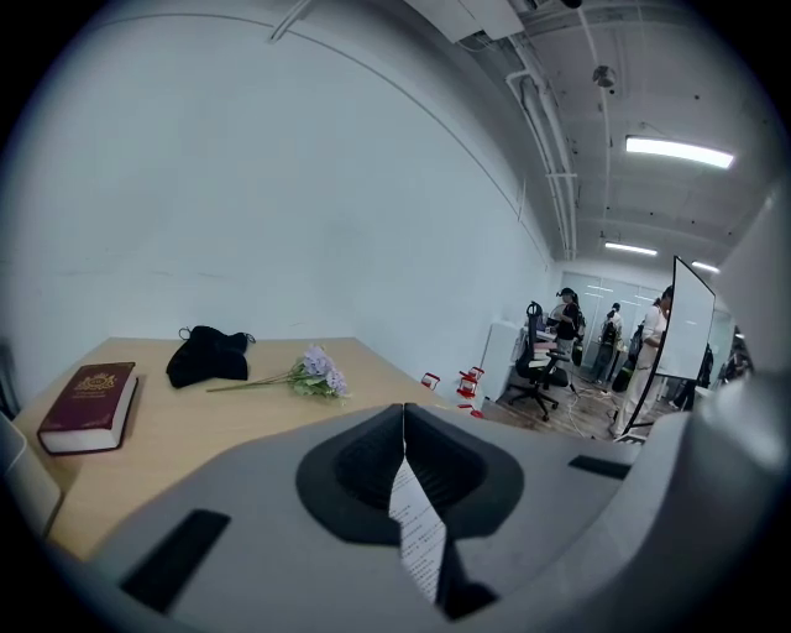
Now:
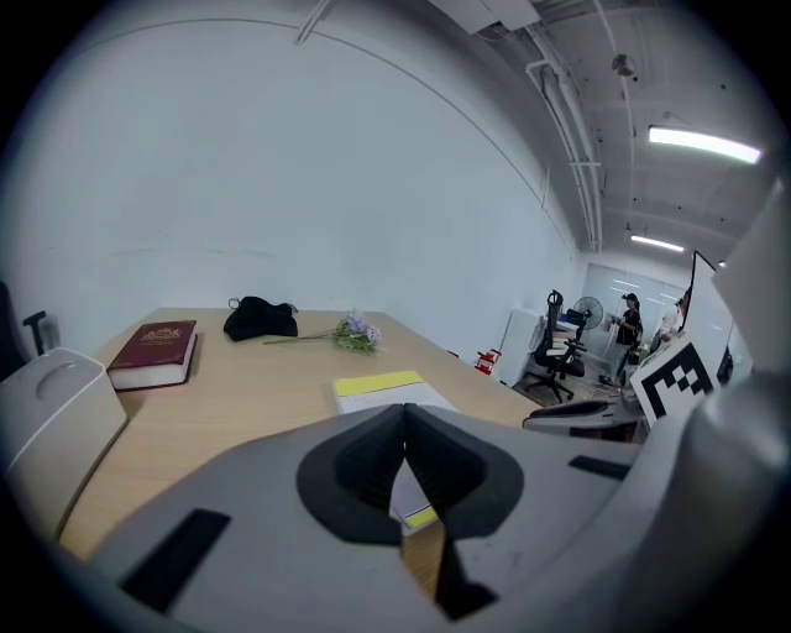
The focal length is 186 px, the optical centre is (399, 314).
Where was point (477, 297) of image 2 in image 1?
[456, 314]
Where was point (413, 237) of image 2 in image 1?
[386, 254]
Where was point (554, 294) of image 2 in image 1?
[533, 306]
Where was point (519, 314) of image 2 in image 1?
[499, 327]
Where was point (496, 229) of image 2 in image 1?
[473, 243]
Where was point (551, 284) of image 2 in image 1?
[530, 296]
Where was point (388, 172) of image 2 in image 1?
[358, 183]
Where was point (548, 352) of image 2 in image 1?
[530, 364]
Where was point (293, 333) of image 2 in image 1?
[243, 376]
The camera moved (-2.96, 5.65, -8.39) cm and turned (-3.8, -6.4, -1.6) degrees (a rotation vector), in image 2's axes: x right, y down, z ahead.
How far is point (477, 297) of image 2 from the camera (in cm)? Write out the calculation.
Same point in image 1: (456, 314)
Lens distortion: small
Corrected for the turn = (456, 314) rotated by (3.8, 6.4, 1.6) degrees = (480, 303)
Disparity in y = 303 - 297 = 6 px, too small to triangulate
Depth ≈ 139.2 cm
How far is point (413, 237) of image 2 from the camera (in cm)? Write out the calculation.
Same point in image 1: (386, 254)
Lens distortion: small
Corrected for the turn = (386, 254) rotated by (3.8, 6.4, 1.6) degrees = (409, 240)
Disparity in x = 409 - 413 = -4 px, too small to triangulate
Depth ≈ 93.5 cm
